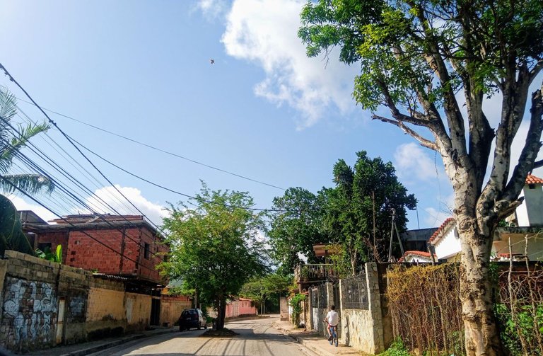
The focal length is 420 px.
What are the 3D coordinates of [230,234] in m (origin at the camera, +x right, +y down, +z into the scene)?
(-2.40, 3.28, 24.09)

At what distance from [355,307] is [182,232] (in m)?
12.2

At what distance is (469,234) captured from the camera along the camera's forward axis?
8156 millimetres

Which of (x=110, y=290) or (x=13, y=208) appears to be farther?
(x=110, y=290)

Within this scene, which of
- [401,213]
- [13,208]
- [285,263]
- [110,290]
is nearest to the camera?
[13,208]

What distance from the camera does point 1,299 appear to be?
12938mm

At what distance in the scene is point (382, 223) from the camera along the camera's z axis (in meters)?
29.4

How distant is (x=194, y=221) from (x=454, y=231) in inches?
551

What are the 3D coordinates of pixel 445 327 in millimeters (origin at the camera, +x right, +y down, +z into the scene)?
(4089, 3515, 9781)

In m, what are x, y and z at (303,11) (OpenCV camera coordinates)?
(0.86, -4.45, 11.12)

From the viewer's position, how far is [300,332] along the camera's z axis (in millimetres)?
26281

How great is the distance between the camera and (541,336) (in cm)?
708

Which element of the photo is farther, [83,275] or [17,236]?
[83,275]

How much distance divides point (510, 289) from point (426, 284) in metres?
3.05

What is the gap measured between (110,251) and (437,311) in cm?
2445

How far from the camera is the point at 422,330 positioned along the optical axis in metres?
10.7

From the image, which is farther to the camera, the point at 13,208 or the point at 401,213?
the point at 401,213

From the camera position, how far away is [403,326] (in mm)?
11883

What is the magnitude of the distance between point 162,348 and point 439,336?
35.3 feet

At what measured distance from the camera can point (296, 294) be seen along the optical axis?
3572 centimetres

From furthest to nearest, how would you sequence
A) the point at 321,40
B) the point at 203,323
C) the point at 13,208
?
the point at 203,323, the point at 13,208, the point at 321,40

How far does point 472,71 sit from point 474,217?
2981mm

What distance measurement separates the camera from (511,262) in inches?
297
